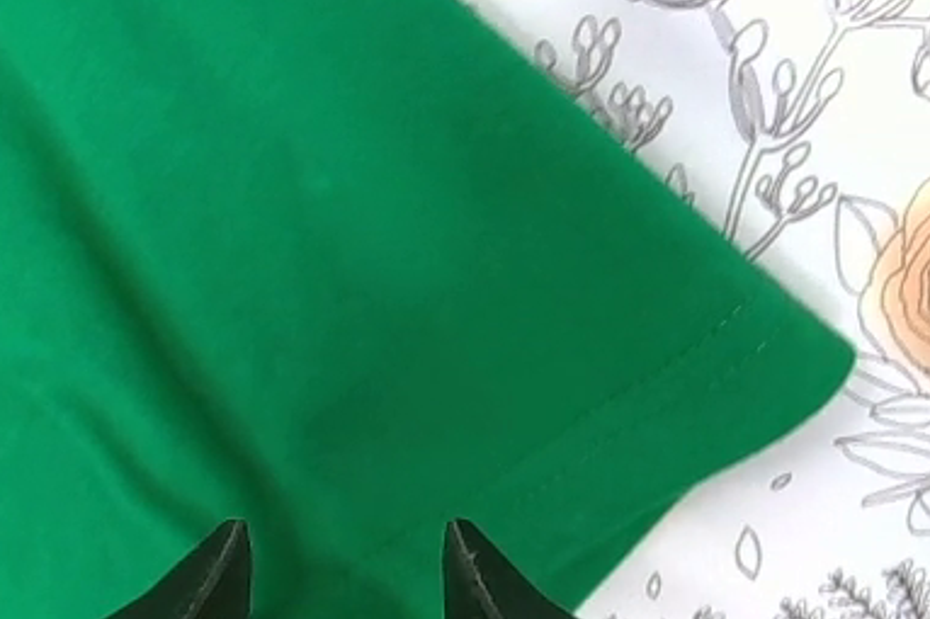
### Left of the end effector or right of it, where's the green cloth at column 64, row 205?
left

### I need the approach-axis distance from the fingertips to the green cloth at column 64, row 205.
5.2 centimetres

